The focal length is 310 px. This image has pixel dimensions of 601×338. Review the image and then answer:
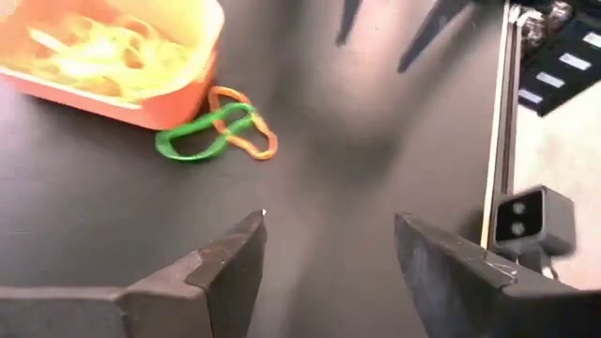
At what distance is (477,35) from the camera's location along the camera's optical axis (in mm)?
362

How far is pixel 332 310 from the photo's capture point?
199 mm

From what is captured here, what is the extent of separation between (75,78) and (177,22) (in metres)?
0.086

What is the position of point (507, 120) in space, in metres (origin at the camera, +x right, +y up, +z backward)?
(0.211, 0.053, -0.311)

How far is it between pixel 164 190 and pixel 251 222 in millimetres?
141

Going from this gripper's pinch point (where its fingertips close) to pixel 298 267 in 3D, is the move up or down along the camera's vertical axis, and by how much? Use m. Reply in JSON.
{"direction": "down", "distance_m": 0.045}

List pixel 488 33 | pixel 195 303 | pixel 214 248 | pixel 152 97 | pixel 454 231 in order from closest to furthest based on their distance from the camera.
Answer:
pixel 195 303 < pixel 214 248 < pixel 152 97 < pixel 454 231 < pixel 488 33

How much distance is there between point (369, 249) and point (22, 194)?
23.3 cm

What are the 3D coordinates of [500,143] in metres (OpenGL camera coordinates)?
(0.193, 0.028, -0.295)

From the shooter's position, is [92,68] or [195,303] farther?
[92,68]

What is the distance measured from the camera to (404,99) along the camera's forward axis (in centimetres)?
29.4

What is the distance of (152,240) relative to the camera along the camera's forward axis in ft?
0.640

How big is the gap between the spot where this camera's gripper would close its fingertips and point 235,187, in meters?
0.127

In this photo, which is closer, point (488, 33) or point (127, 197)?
point (127, 197)

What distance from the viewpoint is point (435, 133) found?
28.3 centimetres

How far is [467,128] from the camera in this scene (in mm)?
294

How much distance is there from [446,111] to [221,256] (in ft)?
0.951

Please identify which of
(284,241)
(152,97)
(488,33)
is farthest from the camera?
(488,33)

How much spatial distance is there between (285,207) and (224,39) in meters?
0.169

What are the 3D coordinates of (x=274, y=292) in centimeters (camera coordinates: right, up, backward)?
(-1.8, -7.8, -19.6)

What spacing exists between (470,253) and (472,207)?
0.211 metres

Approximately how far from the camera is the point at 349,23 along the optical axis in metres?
0.209

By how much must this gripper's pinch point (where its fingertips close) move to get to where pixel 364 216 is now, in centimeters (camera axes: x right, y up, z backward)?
(3.7, -1.5, -12.3)

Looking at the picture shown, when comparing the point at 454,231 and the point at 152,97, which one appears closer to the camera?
the point at 152,97

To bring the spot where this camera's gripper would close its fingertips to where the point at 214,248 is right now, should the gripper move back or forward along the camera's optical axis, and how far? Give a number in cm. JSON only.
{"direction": "back", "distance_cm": 3.4}

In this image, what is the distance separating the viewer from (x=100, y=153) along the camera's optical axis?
213mm

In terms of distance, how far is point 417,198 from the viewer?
248mm
